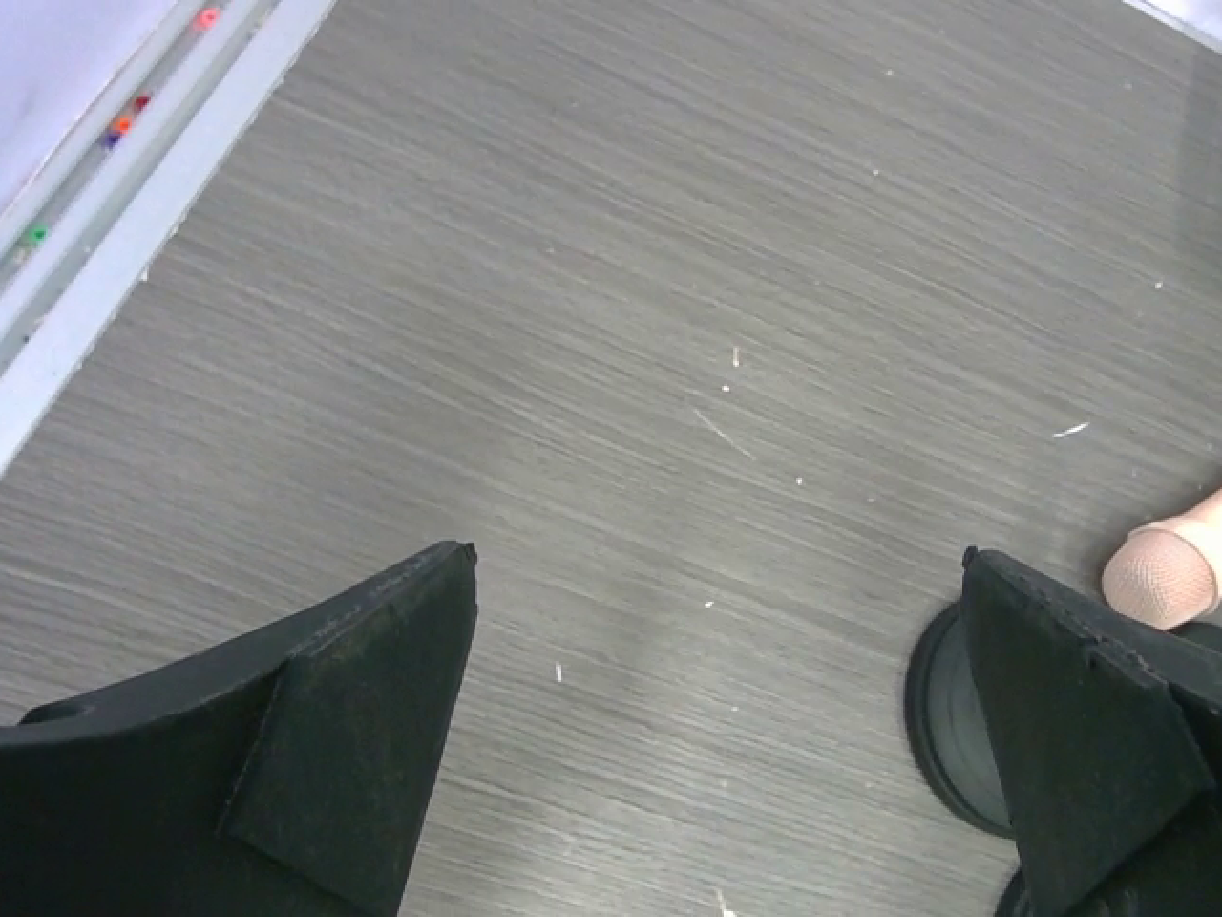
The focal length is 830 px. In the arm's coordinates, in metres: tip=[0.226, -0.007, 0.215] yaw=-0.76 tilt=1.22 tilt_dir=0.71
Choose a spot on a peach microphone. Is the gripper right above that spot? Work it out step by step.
Peach microphone: at (1179, 558)
Spot straight below the gripper: (584, 668)
Offset right in the image ~ 0.266 m
Offset up in the image ~ 0.051 m
Image right, in the arm's axes = (cos(yaw), sin(yaw)) = (cos(-0.76), sin(-0.76)) = (0.725, -0.689)
Image up, in the arm's axes = (-sin(yaw), cos(yaw)) = (0.689, 0.725)
Move = offset right * image right + offset up * image up = 0.266 * (0.725, -0.689) + 0.051 * (0.689, 0.725) = (0.228, -0.146) m
Goal = tip + move = (0.226, -0.007) + (0.228, -0.146) = (0.454, -0.153) m
Distance to move = sqrt(0.228**2 + (-0.146)**2) = 0.271 m
Lined up (within 0.02 m)? 0.271 >= 0.02, so no
